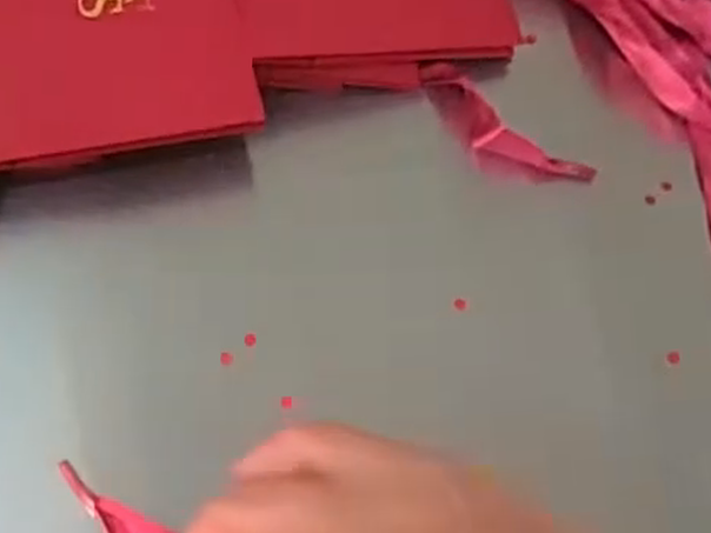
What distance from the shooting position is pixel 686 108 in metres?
0.451

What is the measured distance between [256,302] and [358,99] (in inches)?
4.21

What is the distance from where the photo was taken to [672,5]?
1.567 feet

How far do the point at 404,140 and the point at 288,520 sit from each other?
0.264 m

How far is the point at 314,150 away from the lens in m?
0.429

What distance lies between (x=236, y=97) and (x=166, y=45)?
37 mm

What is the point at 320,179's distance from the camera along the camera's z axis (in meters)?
0.442

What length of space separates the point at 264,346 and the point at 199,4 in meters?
0.161

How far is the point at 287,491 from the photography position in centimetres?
21.8

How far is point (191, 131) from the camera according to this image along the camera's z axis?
37.7 cm

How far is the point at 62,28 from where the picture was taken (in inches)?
14.59

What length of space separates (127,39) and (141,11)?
0.046 feet

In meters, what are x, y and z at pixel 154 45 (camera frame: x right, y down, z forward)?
(-0.086, -0.094, 0.380)

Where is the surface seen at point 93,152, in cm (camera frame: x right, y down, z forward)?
(-10.9, -4.7, 36.9)

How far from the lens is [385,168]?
0.449 metres

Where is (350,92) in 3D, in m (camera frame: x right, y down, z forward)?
(-0.005, -0.080, 0.426)

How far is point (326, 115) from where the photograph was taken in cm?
42.6
